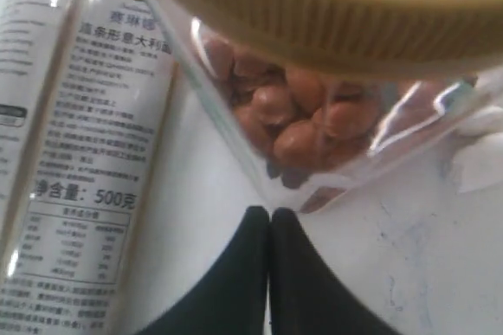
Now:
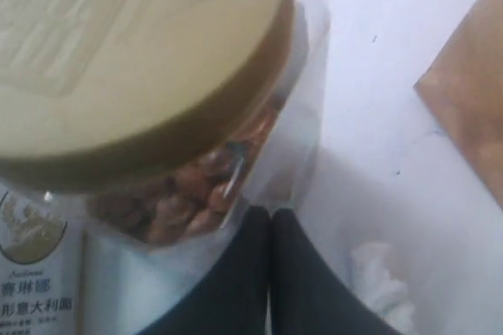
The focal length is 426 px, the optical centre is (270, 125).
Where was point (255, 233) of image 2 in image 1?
on the gripper
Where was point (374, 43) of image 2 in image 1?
out of view
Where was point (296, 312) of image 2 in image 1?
on the gripper
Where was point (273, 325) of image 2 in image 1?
on the gripper
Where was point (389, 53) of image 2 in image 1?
out of view
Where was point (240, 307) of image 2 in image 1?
on the gripper
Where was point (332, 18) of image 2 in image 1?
out of view
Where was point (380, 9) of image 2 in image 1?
out of view
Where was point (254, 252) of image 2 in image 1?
on the gripper
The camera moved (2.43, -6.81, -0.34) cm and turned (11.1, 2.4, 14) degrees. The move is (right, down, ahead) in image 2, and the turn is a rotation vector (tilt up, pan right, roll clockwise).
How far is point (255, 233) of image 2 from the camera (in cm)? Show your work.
Match in image 1: it moves with the camera, so can't triangulate
Depth by eye ≈ 9.9 cm
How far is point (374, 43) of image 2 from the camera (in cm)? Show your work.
Match in image 1: out of view, so can't triangulate
Depth by eye ≈ 26.2 cm
